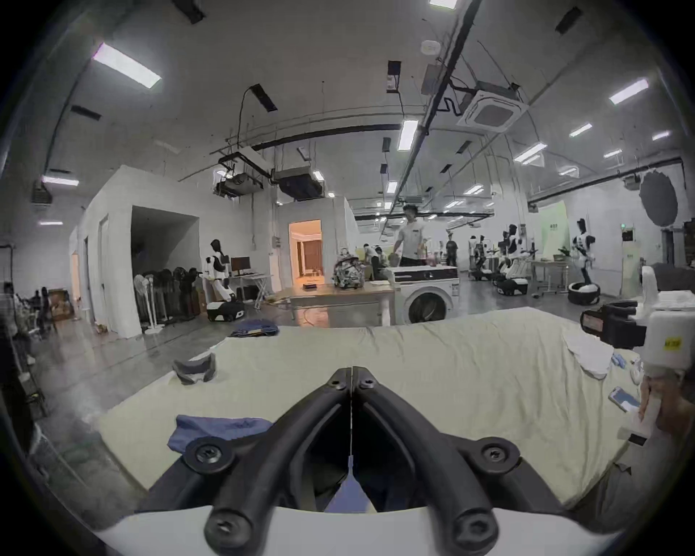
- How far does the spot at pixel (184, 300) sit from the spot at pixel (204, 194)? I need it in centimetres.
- 276.0 cm
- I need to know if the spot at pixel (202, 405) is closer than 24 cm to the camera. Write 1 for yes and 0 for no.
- 0
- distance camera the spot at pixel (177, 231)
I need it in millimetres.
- 4118 mm
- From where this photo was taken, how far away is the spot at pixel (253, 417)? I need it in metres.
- 0.427 m
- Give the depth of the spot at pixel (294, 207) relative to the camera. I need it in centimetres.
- 658.9 cm
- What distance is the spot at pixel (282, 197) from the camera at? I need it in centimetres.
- 662.4 cm
